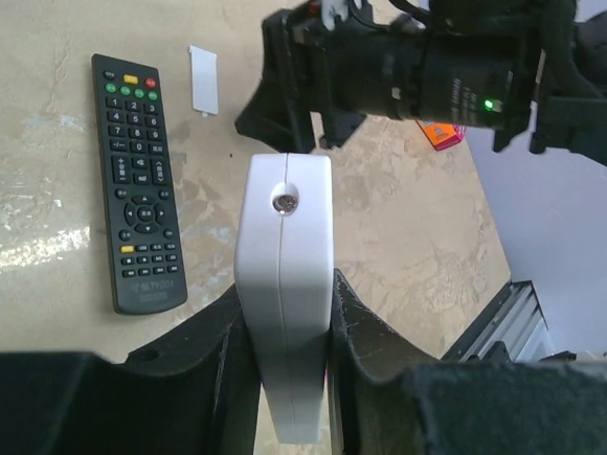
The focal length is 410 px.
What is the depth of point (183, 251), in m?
0.311
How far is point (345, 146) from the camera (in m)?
0.478
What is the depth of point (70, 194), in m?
0.266
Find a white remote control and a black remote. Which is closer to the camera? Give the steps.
White remote control: pixel (285, 234), depth ≈ 8.2 cm
Black remote: pixel (140, 211), depth ≈ 27.2 cm
Depths: 8.2 < 27.2
Closer: white remote control
